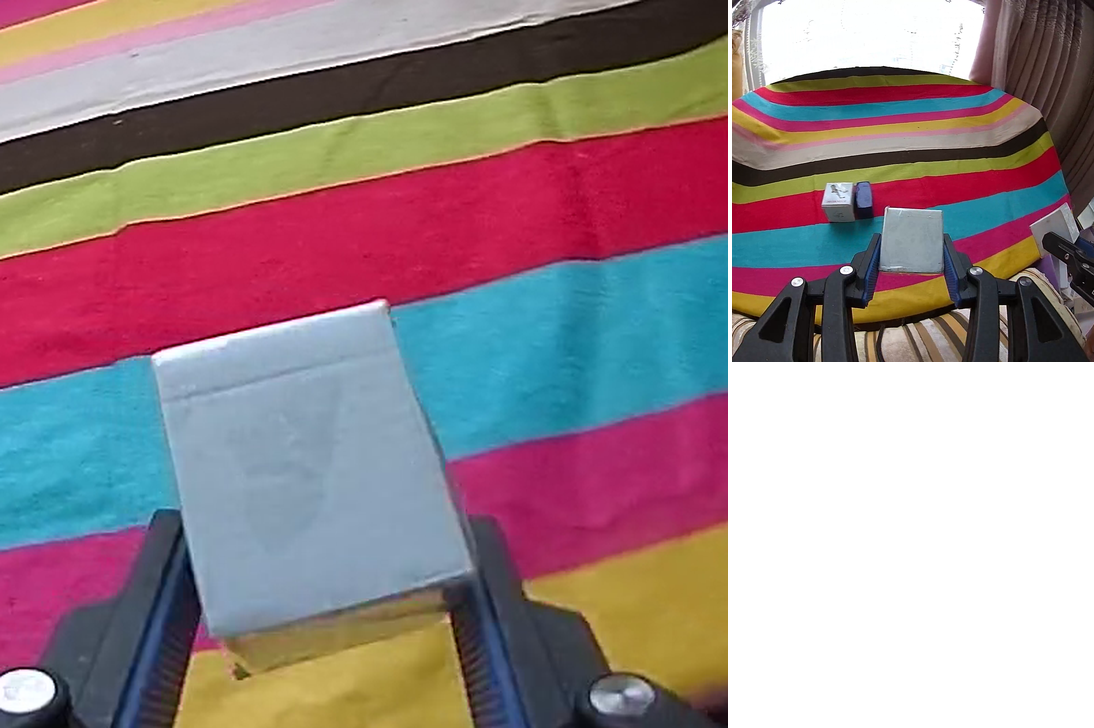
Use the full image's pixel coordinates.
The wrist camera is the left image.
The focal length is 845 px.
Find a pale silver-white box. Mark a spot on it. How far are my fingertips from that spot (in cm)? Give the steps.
Where the fingertips would meet: at (333, 550), depth ≈ 12.9 cm
Pale silver-white box: at (314, 467), depth ≈ 9.6 cm
Forward = object depth − fingertip depth = 9.6 − 12.9 = -3.3 cm
Right of the fingertips ≈ -0.3 cm
Down from the fingertips ≈ -1.9 cm
Straight-line distance = √(forward² + right² + down²) = √((-3.3)² + (-0.3)² + (-1.9)²) = 3.8 cm
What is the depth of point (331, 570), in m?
0.09
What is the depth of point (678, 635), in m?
0.20
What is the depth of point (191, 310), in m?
0.29
